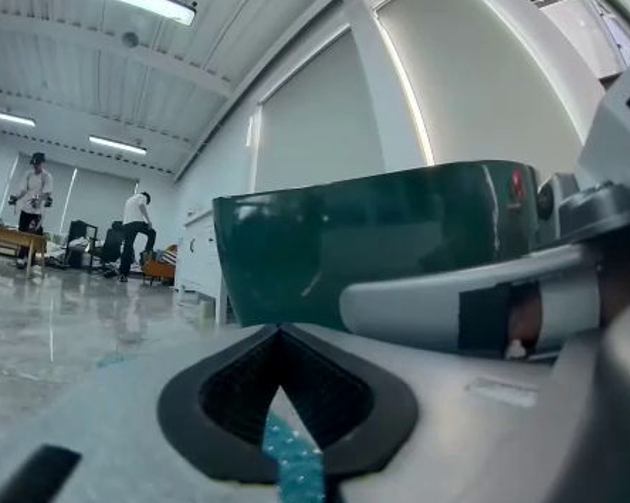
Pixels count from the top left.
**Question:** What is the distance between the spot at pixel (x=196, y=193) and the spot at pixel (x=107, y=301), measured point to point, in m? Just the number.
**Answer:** 2.53

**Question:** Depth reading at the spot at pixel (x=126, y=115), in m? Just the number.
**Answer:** 2.31

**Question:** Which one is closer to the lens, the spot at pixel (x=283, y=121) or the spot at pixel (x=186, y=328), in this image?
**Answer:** spot at pixel (x=186, y=328)

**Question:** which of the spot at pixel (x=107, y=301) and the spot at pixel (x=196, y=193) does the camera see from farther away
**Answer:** spot at pixel (x=196, y=193)

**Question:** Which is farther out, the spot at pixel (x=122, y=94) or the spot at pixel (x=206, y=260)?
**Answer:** spot at pixel (x=122, y=94)

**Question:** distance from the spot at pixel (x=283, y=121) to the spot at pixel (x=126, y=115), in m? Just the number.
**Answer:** 3.04

